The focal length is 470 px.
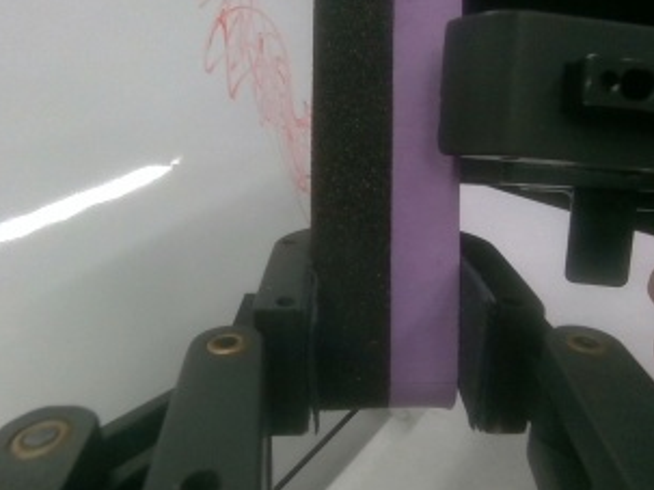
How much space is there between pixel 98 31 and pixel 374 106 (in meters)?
0.194

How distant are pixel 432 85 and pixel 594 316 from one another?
1.088 ft

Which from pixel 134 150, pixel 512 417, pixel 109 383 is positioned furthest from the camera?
pixel 134 150

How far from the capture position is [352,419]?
26.7 centimetres

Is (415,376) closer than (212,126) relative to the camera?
Yes

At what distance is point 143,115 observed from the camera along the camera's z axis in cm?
21.6

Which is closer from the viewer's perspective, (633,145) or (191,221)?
(633,145)

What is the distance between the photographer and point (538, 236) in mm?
431

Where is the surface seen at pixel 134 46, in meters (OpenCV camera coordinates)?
(-0.091, -0.095, 0.223)

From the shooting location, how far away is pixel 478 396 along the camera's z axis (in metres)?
0.078

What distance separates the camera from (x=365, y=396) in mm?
87

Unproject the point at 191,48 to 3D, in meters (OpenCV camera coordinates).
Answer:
(-0.070, -0.101, 0.241)

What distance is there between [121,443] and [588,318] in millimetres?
353

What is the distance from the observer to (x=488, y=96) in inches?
3.12

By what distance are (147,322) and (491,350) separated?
15.5 cm

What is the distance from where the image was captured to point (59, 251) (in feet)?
0.593

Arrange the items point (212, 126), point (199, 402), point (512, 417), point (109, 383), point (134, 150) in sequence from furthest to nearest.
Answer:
point (212, 126), point (134, 150), point (109, 383), point (512, 417), point (199, 402)

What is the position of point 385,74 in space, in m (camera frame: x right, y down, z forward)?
(0.009, -0.027, 0.074)

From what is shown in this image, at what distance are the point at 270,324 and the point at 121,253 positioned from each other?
0.470 feet

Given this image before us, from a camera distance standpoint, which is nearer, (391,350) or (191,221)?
(391,350)

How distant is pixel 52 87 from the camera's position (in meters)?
0.196

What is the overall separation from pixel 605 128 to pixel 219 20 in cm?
23.2

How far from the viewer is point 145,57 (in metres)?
0.225
